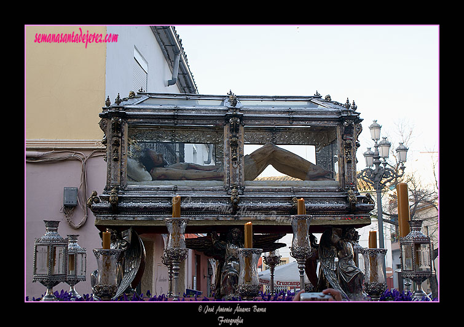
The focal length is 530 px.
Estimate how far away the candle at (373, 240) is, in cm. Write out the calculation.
Edge pixels: (372, 230), (372, 248)
True size ≈ 17.3 cm
Apparent size = 248 - 230 = 18 px
Depth = focal length × true size / apparent size = 530 × 17.3 / 18 = 509.4 cm
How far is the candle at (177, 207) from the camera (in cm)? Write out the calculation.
Edge pixels: (176, 195), (176, 217)
True size ≈ 21.1 cm
Apparent size = 217 - 195 = 22 px
Depth = focal length × true size / apparent size = 530 × 21.1 / 22 = 508.3 cm
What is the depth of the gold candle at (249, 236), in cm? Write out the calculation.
Edge pixels: (248, 221), (249, 248)
True size ≈ 23.4 cm
Apparent size = √((249 - 248)² + (248 - 221)²) = 27 px
Depth = focal length × true size / apparent size = 530 × 23.4 / 27 = 459.3 cm
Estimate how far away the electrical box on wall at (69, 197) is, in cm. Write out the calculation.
Edge pixels: (70, 186), (70, 207)
True size ≈ 37.8 cm
Apparent size = 207 - 186 = 21 px
Depth = focal length × true size / apparent size = 530 × 37.8 / 21 = 954.0 cm
